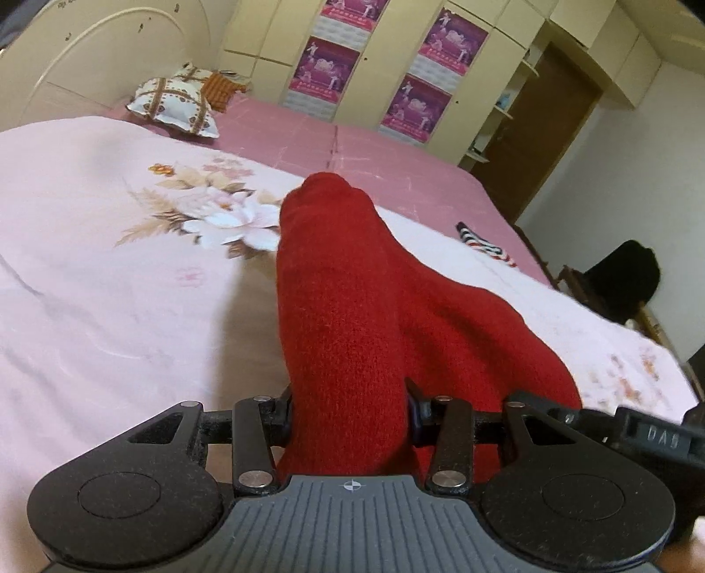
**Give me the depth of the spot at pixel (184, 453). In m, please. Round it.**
The spot at pixel (184, 453) sits about 0.07 m away.

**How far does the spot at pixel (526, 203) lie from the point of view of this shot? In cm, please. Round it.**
307 cm.

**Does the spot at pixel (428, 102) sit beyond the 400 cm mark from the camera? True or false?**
false

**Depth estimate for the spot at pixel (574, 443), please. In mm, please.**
Depth: 65 mm.

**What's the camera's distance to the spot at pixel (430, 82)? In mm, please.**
About 1936 mm from the camera.

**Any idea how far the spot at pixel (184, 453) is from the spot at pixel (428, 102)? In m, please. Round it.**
About 2.57 m apart.

